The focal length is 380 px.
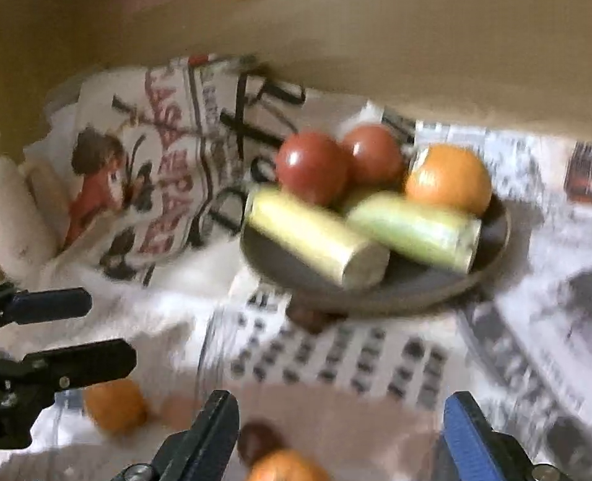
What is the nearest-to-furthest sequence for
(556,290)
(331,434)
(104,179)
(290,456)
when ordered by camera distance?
(290,456) → (331,434) → (556,290) → (104,179)

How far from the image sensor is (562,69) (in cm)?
27.5

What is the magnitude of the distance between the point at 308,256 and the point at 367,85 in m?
0.245

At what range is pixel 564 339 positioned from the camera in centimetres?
16.9

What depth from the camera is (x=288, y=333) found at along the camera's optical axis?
22.1cm

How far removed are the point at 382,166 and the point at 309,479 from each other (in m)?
0.194

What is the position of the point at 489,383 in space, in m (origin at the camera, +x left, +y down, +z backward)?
(-0.096, 0.069, -0.162)

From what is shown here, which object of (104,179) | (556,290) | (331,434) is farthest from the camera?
(104,179)

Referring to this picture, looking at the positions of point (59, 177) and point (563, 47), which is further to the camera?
point (59, 177)

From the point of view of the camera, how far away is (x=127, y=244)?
35.7 cm

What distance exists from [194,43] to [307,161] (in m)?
0.330

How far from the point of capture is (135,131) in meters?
0.389

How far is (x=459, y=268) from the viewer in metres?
0.199

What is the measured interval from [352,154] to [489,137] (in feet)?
0.640

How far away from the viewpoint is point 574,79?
27.4cm

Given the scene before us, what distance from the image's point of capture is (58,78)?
1.456 ft

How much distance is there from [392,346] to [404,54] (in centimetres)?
30.2

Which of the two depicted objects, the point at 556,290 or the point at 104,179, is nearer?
the point at 556,290

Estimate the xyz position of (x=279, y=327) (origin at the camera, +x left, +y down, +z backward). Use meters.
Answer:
(0.010, 0.052, -0.228)

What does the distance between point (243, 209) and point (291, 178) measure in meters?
0.123

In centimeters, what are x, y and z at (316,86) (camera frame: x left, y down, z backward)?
(-1.9, -17.8, -41.5)

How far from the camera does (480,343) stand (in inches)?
7.20

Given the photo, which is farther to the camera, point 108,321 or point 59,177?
point 59,177
